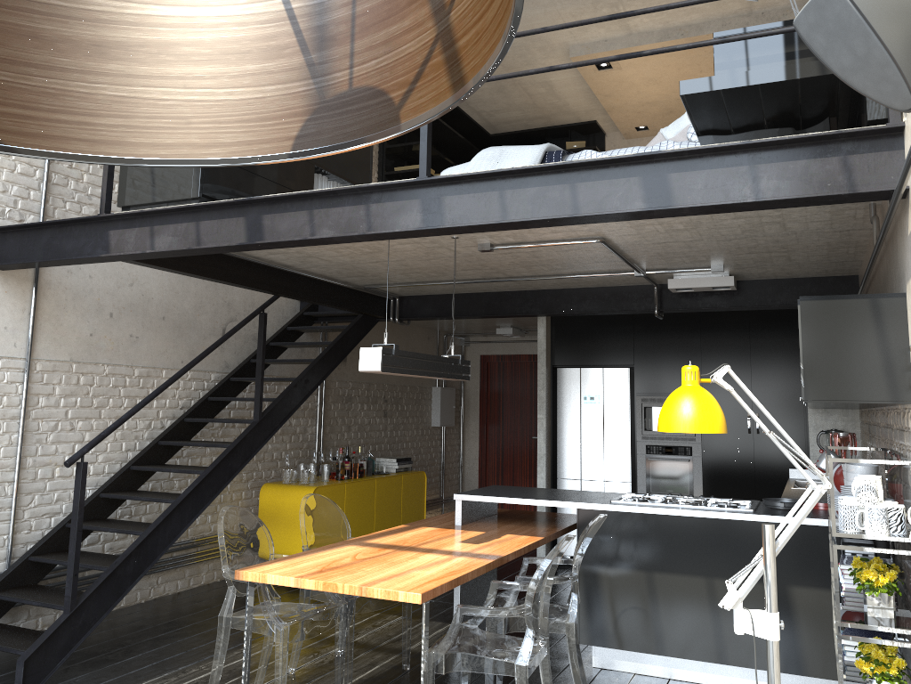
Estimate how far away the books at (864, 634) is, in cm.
359.6
